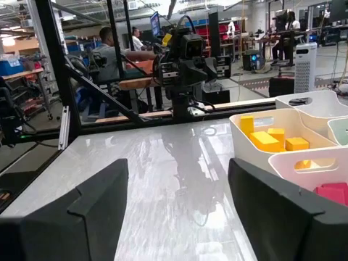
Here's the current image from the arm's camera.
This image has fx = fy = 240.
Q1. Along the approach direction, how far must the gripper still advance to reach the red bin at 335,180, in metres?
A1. 0.183m

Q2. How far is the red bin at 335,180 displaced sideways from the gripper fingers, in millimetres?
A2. Right 239mm

